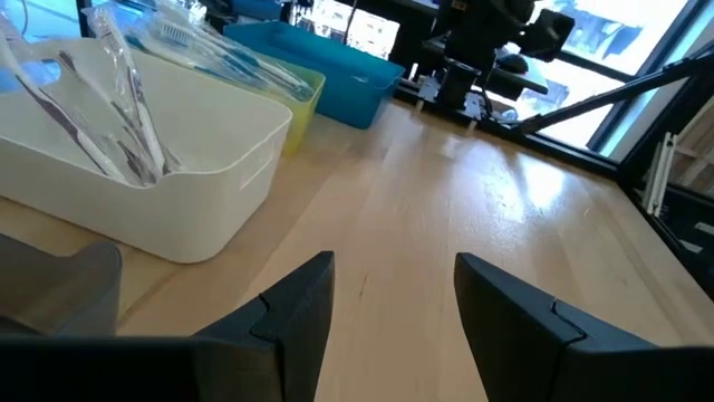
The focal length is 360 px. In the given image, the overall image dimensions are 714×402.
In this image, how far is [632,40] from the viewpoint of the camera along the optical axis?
6.998 ft

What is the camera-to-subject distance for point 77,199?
0.23 meters

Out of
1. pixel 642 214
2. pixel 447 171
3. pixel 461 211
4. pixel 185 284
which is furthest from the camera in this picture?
pixel 642 214

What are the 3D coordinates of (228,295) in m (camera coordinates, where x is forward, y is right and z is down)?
(0.240, -0.088, 0.060)

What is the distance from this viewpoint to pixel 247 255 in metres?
0.27

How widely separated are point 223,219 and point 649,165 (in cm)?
74.8

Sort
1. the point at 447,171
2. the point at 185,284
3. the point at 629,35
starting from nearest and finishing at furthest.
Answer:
the point at 185,284 < the point at 447,171 < the point at 629,35

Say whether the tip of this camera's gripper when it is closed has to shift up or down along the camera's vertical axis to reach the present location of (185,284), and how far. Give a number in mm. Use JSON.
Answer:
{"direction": "down", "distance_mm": 33}

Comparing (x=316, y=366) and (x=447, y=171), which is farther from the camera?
(x=447, y=171)

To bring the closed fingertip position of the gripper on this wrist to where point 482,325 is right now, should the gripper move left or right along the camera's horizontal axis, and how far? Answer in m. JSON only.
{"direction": "right", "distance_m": 0.019}

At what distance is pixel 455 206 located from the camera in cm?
43.1

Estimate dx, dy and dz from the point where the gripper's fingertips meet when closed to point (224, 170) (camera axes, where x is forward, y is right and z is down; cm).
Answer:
(10.2, -9.0, -3.9)

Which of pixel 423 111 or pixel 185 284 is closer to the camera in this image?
pixel 185 284

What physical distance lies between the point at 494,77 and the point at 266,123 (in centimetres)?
85.8

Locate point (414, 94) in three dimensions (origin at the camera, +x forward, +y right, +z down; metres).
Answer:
(0.703, 0.106, -0.215)

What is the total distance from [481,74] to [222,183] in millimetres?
572

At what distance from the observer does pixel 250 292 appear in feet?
0.81

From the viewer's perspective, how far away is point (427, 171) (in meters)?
0.48

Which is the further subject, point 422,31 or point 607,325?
point 422,31

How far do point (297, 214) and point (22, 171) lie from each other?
0.19m

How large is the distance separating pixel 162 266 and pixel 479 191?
0.38 metres

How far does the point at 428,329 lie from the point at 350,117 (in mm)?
345

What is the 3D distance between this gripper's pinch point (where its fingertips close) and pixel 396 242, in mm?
232

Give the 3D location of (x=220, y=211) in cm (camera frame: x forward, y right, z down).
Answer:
(23.4, -9.1, 0.4)

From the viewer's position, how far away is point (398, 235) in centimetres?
35.0

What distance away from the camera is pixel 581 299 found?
0.35 m

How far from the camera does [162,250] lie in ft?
0.80
